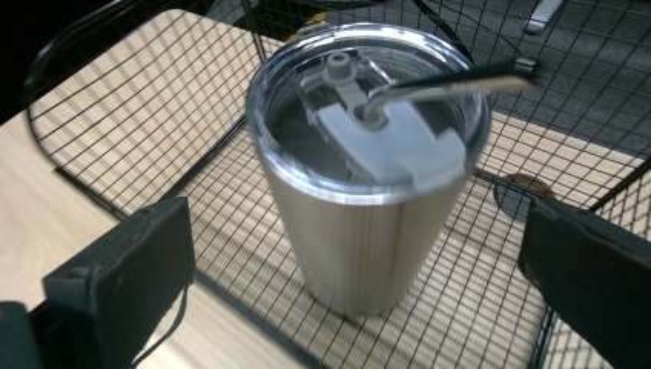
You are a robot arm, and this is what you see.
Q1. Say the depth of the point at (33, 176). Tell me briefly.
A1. The z-distance from the camera to the point at (33, 176) is 13.8 inches.

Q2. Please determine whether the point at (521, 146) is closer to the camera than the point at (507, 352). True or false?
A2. False

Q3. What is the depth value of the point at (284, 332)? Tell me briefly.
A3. In camera coordinates, the point at (284, 332) has a depth of 9.6 inches.

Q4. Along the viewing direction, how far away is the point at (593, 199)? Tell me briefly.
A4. Relative to the camera, the point at (593, 199) sits at a depth of 10.8 inches.

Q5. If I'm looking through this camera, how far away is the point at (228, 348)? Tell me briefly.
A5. The z-distance from the camera to the point at (228, 348) is 9.6 inches.

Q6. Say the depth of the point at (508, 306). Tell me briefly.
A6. From the lens, the point at (508, 306) is about 9.3 inches away.

